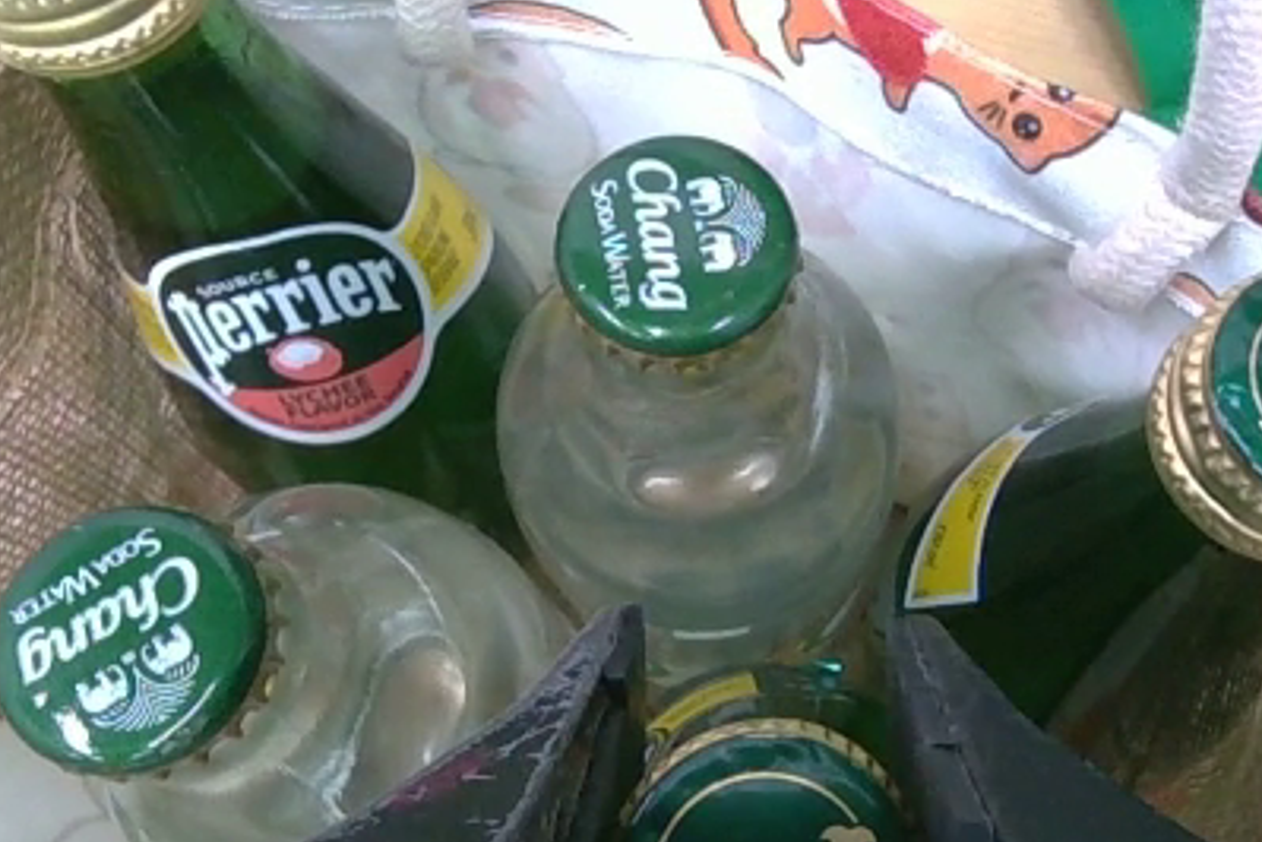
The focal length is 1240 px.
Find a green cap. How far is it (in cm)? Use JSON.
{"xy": [131, 628], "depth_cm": 12.0}
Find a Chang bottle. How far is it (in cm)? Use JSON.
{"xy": [251, 669], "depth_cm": 12.0}
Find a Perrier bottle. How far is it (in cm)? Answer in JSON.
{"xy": [327, 302], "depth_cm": 17.3}
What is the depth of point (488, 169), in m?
0.230
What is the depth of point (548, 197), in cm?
23.8
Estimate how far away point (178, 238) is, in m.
0.159
